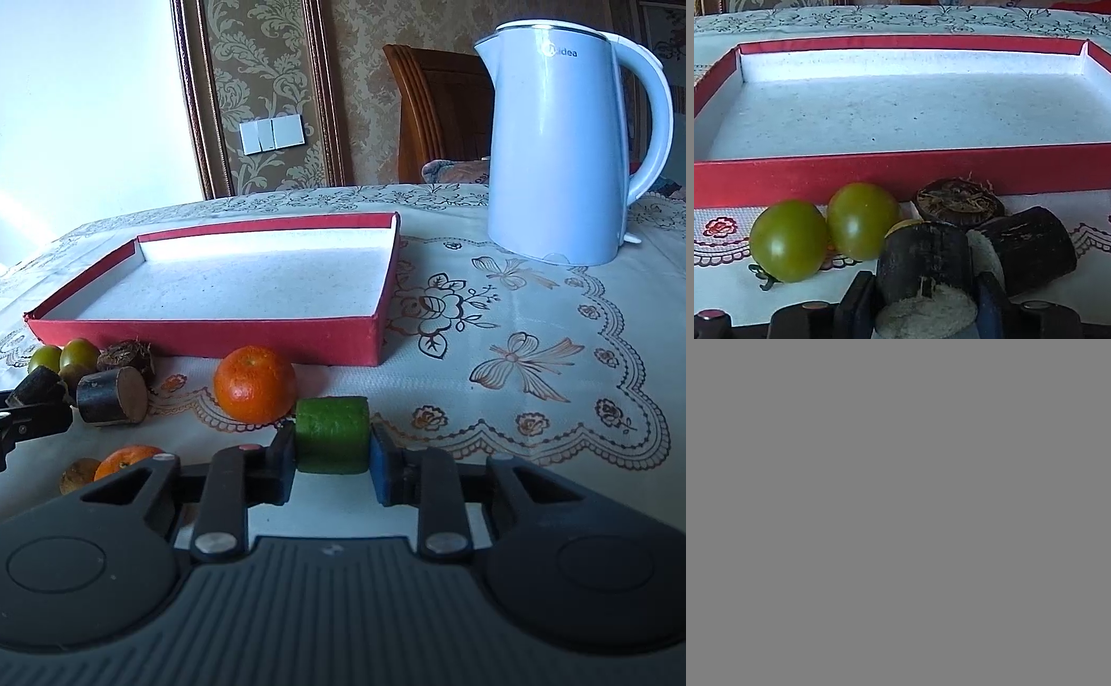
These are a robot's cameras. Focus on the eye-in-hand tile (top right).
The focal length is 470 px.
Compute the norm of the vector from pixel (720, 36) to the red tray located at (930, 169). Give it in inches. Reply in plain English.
Straight-line distance, pixel (720, 36) to the red tray located at (930, 169): 15.7 inches.
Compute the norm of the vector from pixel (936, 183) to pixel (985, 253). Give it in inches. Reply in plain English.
Straight-line distance, pixel (936, 183) to pixel (985, 253): 3.1 inches.
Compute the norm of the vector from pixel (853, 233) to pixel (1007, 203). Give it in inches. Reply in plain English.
Straight-line distance, pixel (853, 233) to pixel (1007, 203): 3.5 inches.
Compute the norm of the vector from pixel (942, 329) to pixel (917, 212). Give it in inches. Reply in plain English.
Straight-line distance, pixel (942, 329) to pixel (917, 212): 3.5 inches.
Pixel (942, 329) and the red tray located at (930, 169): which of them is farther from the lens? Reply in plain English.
Comparing how far pixel (942, 329) and the red tray located at (930, 169) are from the camera, the farther is the red tray located at (930, 169).
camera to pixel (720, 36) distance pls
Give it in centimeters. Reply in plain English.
The depth of pixel (720, 36) is 51.4 centimeters.
